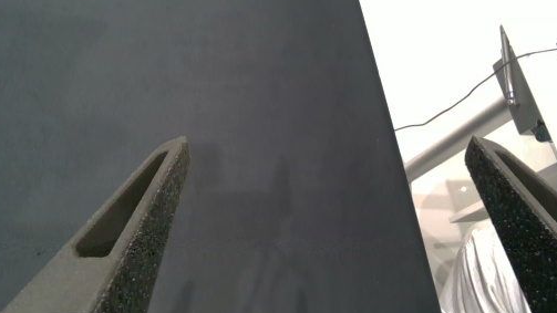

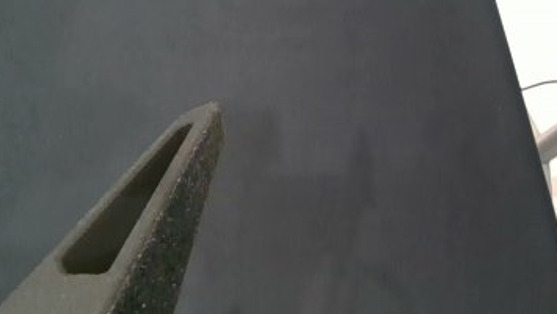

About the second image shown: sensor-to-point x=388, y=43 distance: 43.3 cm
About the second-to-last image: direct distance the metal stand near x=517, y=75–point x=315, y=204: 54.0 cm
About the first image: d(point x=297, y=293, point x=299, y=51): 29.9 cm
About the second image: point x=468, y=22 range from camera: 45.3 cm
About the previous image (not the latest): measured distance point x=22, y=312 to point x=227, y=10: 45.5 cm
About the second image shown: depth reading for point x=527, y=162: 40.8 cm
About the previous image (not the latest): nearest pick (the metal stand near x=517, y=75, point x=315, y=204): point x=315, y=204
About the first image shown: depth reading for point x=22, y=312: 6.6 cm
